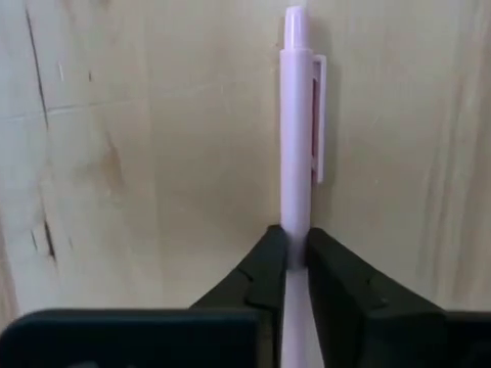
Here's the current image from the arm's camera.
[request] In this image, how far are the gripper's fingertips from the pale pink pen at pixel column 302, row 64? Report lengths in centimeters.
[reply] Approximately 5.6 cm.
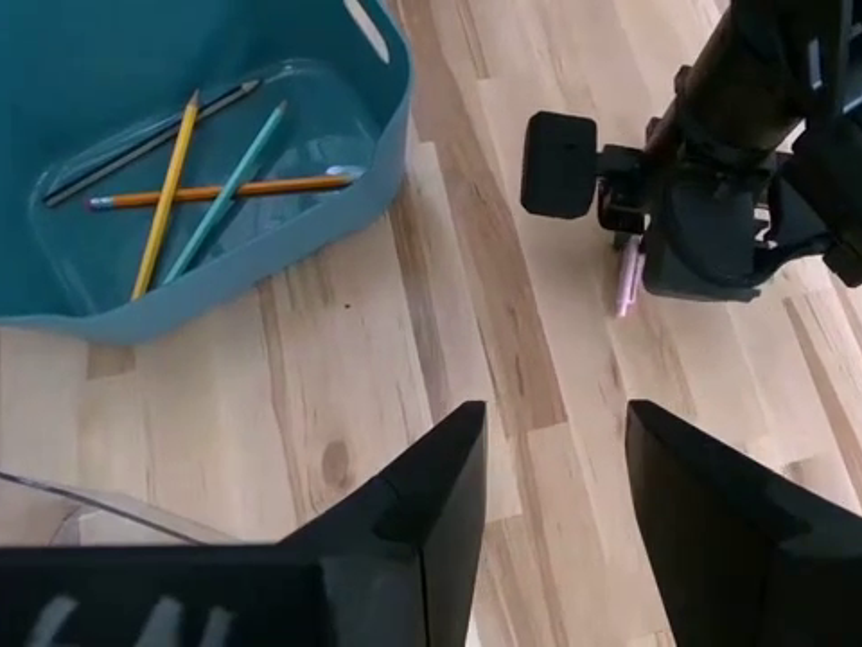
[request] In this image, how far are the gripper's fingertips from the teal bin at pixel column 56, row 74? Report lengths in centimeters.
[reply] Approximately 43.0 cm.
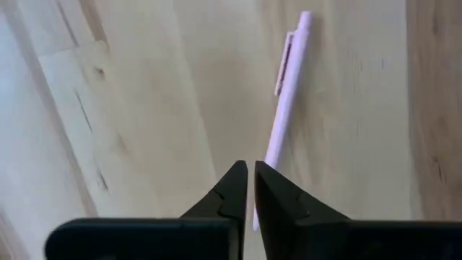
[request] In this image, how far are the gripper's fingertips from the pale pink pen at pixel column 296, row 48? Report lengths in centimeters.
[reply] Approximately 7.9 cm.
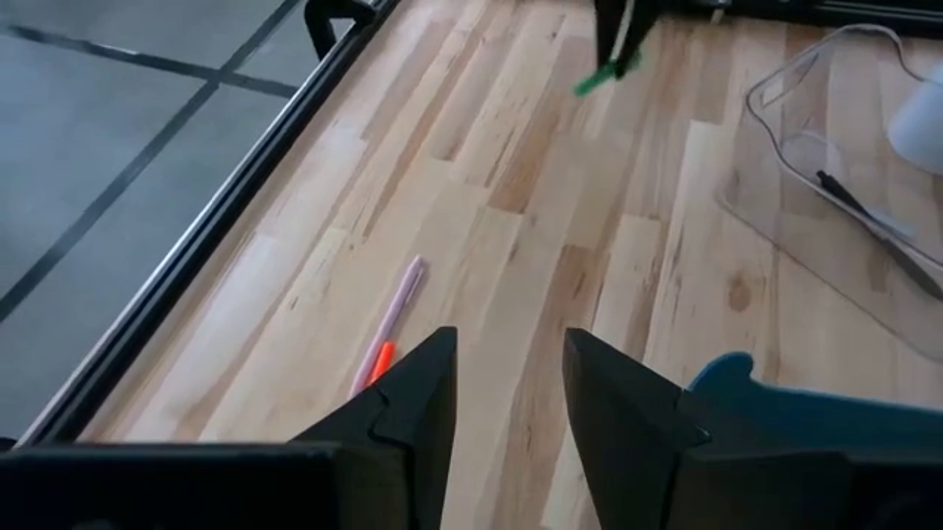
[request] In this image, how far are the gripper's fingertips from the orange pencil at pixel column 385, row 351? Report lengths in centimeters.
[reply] Approximately 29.2 cm.
